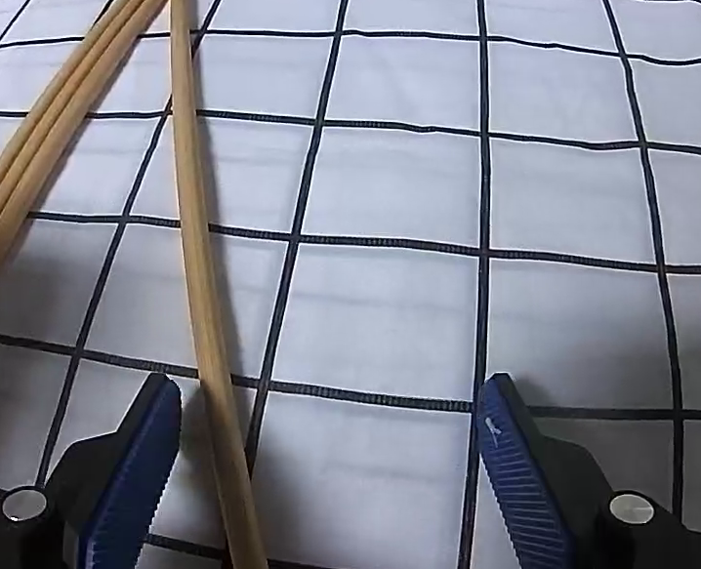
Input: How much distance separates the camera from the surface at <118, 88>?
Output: 17.9 centimetres.
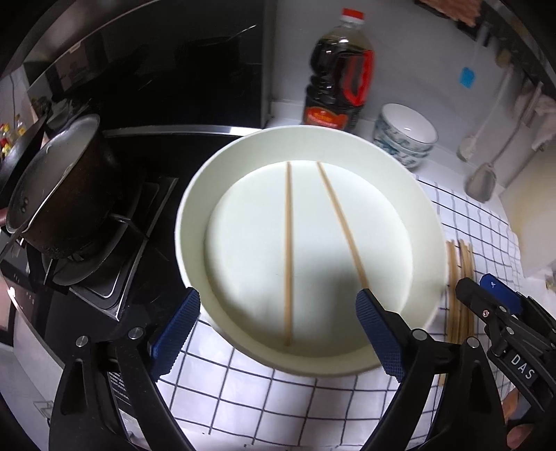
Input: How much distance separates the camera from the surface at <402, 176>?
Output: 24.4 centimetres.
